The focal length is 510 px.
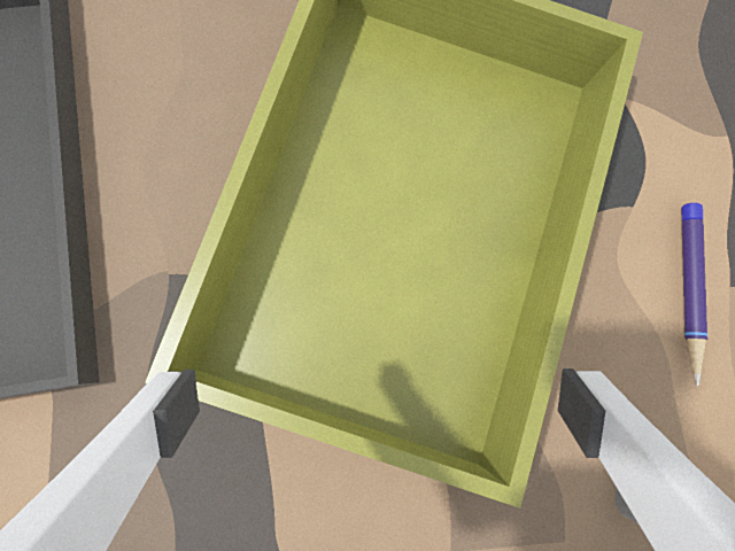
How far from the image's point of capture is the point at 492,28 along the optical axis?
24.5cm

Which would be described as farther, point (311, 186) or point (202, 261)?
point (311, 186)

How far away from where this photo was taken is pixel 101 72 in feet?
0.837

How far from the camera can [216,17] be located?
26.4 centimetres

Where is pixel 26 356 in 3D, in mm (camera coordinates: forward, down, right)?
(228, 36, -152)

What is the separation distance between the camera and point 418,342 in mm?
239

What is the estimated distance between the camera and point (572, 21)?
0.226 m

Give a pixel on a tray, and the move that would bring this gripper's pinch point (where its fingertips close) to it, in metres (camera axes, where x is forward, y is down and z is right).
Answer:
(409, 231), offset (0.138, -0.046, 0.018)

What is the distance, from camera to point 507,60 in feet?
0.866

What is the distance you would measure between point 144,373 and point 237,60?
0.162 metres

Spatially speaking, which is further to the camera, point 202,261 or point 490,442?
point 490,442

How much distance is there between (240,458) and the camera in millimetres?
229

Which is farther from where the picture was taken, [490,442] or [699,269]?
[699,269]

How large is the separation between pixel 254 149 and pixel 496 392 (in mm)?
153

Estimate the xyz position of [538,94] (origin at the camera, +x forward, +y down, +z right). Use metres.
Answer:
(0.264, -0.094, 0.089)

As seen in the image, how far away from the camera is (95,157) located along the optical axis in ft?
0.813

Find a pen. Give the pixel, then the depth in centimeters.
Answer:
(694,284), 24.7 centimeters

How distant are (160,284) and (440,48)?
0.184 metres

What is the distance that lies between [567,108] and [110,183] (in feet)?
0.763
